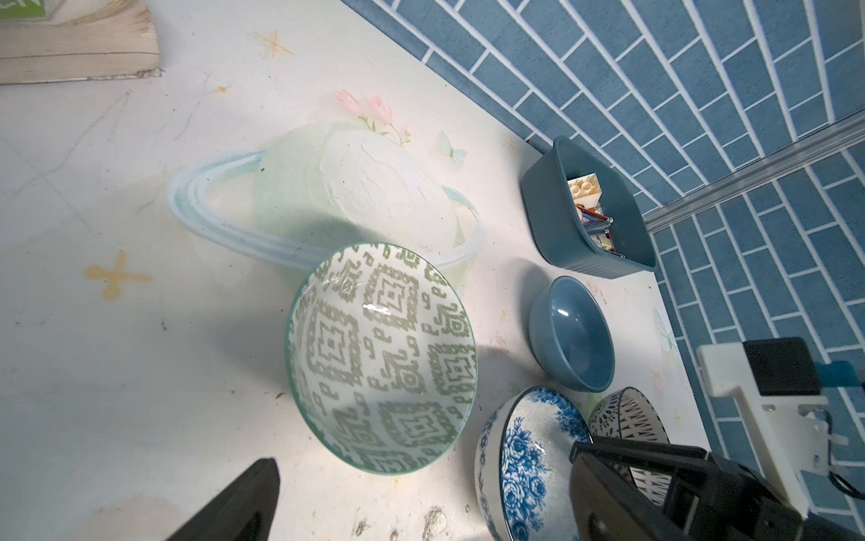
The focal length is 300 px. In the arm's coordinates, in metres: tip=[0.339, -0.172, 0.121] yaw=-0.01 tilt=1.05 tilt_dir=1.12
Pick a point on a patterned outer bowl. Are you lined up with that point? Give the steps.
Patterned outer bowl: at (380, 339)
Spot straight below the gripper: (354, 455)
Offset right in the picture ≈ 0.027 m
Offset up in the picture ≈ 0.061 m
Picture right, in the arm's axes = (cos(yaw), sin(yaw)) = (cos(-0.01), sin(-0.01)) = (1.000, -0.010)
Picture up, in the arm's axes = (-sin(yaw), cos(yaw)) = (0.010, 1.000)
Move = offset right * picture right + offset up * picture up = 0.027 * (1.000, -0.010) + 0.061 * (0.010, 1.000) = (0.028, 0.061) m
Goal = tip + move = (0.339, -0.172) + (0.028, 0.061) = (0.367, -0.111) m
Distance to move = sqrt(0.028^2 + 0.061^2) = 0.067 m
Lined up (within 0.02 m)? 0.067 >= 0.02, so no
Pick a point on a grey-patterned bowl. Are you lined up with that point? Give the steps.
Grey-patterned bowl: at (626, 418)
Spot straight below the gripper: (354, 455)
Offset right in the picture ≈ 0.286 m
Offset up in the picture ≈ 0.022 m
Picture right, in the arm's axes = (cos(yaw), sin(yaw)) = (cos(-0.01), sin(-0.01)) = (1.000, -0.010)
Picture up, in the arm's axes = (-sin(yaw), cos(yaw)) = (0.010, 1.000)
Move = offset right * picture right + offset up * picture up = 0.286 * (1.000, -0.010) + 0.022 * (0.010, 1.000) = (0.286, 0.019) m
Goal = tip + move = (0.339, -0.172) + (0.286, 0.019) = (0.625, -0.153) m
Distance to move = sqrt(0.286^2 + 0.019^2) = 0.287 m
Lined up (within 0.02 m)? 0.287 >= 0.02, so no
